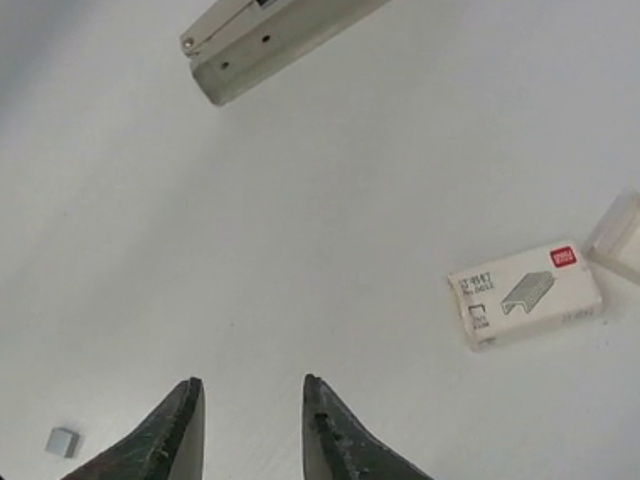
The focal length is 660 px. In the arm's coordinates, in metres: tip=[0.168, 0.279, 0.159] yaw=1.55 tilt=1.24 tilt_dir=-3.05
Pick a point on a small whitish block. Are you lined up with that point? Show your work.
Small whitish block: pixel (536, 290)
Where the gripper would land, going straight down: (363, 463)
Offset right in the picture ≈ 0.077 m
Offset up in the picture ≈ 0.063 m
Picture right, in the arm's axes = (cos(yaw), sin(yaw)) = (cos(1.55), sin(1.55)) = (0.021, 1.000)
Picture up, in the arm's axes = (-sin(yaw), cos(yaw)) = (-1.000, 0.021)
Move = offset right · picture right + offset up · picture up = 0.077 · (0.021, 1.000) + 0.063 · (-1.000, 0.021) = (-0.061, 0.078) m
New position = tip + move = (0.168, 0.279) + (-0.061, 0.078) = (0.107, 0.357) m
Length of the move = √((-0.061)² + 0.078²) = 0.099 m
Lined up (within 0.02 m)? 0.099 ≥ 0.02, so no
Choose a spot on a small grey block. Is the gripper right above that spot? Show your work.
Small grey block: pixel (61, 445)
Where the gripper would land, going straight down: (363, 463)
Offset right in the picture ≈ -0.147 m
Offset up in the picture ≈ 0.012 m
Picture right, in the arm's axes = (cos(yaw), sin(yaw)) = (cos(1.55), sin(1.55)) = (0.021, 1.000)
Picture up, in the arm's axes = (-sin(yaw), cos(yaw)) = (-1.000, 0.021)
Move = offset right · picture right + offset up · picture up = -0.147 · (0.021, 1.000) + 0.012 · (-1.000, 0.021) = (-0.015, -0.147) m
New position = tip + move = (0.168, 0.279) + (-0.015, -0.147) = (0.153, 0.132) m
Length of the move = √((-0.015)² + (-0.147)²) = 0.148 m
Lined up (within 0.02 m)? 0.148 ≥ 0.02, so no
